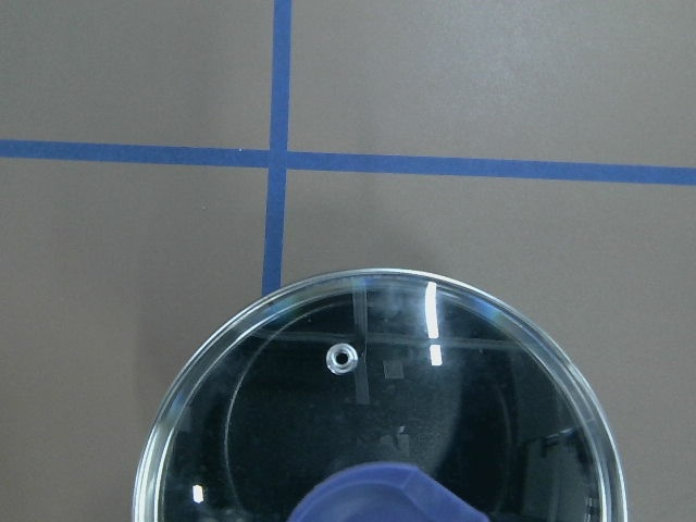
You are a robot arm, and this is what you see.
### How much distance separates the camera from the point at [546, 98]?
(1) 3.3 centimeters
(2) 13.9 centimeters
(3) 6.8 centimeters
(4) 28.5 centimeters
4

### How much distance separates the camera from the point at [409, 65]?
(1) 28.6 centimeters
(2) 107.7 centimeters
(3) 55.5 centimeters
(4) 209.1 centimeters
1

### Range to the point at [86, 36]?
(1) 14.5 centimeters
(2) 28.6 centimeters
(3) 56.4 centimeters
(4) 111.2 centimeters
2

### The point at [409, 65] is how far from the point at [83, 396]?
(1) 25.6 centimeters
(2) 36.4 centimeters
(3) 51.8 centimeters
1

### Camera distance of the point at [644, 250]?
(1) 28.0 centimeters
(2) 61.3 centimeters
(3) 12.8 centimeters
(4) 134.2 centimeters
1

